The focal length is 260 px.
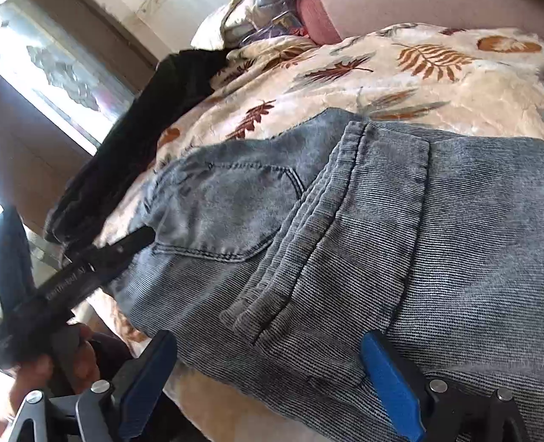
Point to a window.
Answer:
(49, 57)

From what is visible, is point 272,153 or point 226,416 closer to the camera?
point 226,416

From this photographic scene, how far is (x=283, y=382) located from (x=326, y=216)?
0.098 metres

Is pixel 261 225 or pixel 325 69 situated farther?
pixel 325 69

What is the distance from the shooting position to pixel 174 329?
147 mm

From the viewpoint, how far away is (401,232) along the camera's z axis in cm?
13.0

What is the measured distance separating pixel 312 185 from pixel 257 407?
0.156 metres

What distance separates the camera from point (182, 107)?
59.4cm

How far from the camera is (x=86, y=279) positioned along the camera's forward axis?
13.8 centimetres

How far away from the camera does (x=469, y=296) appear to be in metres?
0.093

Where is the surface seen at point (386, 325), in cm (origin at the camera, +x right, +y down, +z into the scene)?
(5.4, 4.7, 10.6)

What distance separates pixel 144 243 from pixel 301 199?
131 millimetres

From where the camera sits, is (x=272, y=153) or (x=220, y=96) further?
(x=220, y=96)

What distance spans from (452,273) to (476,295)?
0.69 inches

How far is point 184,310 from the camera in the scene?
0.531 feet

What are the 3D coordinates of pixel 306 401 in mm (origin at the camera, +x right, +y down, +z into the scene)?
(16, 80, 95)

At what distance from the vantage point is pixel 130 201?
463 mm

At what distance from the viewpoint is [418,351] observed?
0.092 m

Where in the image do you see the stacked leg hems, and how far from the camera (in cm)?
[329,232], 14.9 cm

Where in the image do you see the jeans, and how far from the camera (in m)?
(474, 236), 0.109 m
